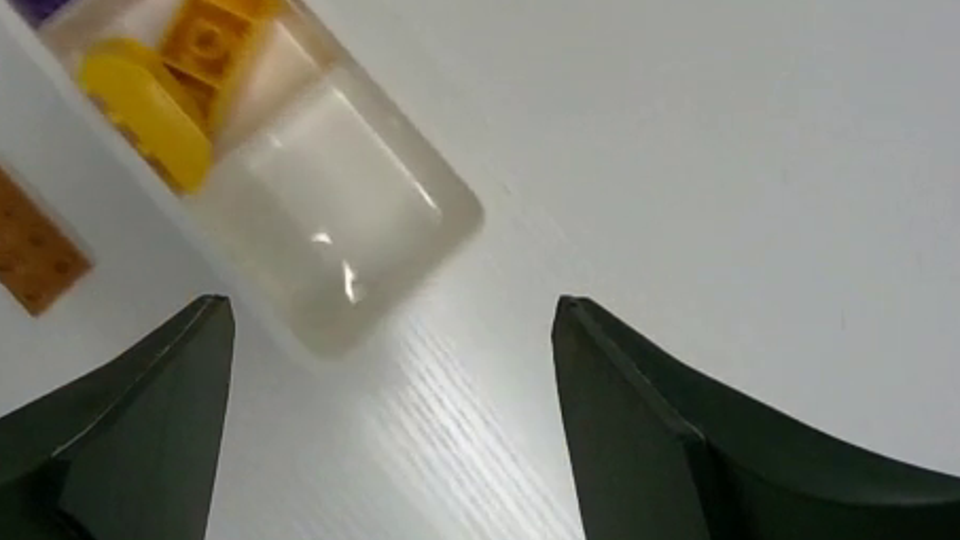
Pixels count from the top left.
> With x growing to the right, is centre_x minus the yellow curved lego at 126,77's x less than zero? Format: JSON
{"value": "no"}
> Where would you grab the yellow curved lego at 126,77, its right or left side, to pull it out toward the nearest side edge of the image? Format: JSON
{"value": "left"}
